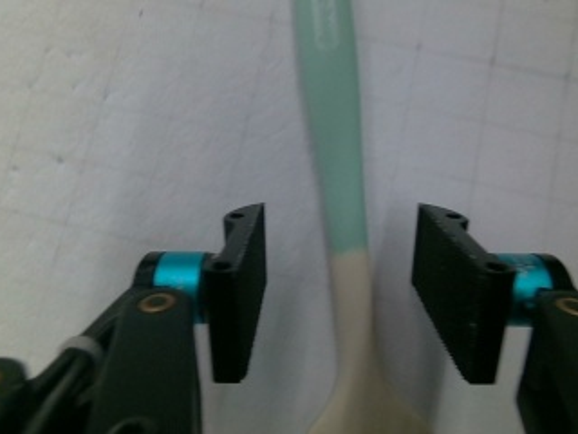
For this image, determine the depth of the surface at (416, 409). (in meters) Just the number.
0.11
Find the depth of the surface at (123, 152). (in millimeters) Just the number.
126
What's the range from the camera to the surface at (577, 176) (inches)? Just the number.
5
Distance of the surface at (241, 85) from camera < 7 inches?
Yes
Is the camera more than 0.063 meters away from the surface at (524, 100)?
Yes
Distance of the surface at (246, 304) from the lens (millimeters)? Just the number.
79
